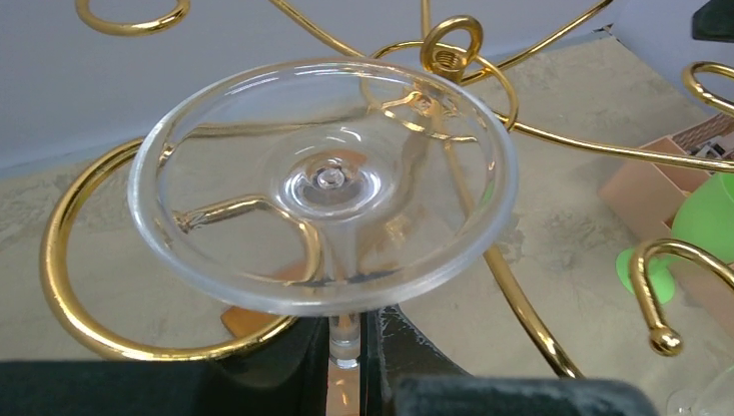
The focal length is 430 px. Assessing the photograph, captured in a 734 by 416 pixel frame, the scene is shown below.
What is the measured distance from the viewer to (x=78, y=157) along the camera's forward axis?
499 mm

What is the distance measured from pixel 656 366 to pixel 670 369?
1.6cm

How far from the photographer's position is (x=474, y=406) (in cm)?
3.1

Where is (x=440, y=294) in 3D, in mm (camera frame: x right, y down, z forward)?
(79, 93, 460)

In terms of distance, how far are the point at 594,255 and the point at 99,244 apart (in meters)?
0.557

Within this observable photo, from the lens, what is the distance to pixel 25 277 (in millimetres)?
412

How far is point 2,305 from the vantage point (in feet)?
1.294

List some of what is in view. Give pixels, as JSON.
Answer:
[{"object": "wine glass", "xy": [323, 185]}]

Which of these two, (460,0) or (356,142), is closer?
(356,142)

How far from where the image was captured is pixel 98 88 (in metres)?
0.476

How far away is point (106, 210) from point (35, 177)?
3.58 inches

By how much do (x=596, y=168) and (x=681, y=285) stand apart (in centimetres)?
18.9

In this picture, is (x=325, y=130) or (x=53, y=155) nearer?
(x=325, y=130)

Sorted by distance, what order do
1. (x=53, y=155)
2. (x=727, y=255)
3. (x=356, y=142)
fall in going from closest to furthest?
(x=356, y=142), (x=727, y=255), (x=53, y=155)

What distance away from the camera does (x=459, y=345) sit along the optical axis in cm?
43.0

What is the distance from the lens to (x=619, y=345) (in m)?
0.454

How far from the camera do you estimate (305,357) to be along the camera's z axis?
84 mm

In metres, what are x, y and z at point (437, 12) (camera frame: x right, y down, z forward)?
(0.102, -0.284, 0.624)
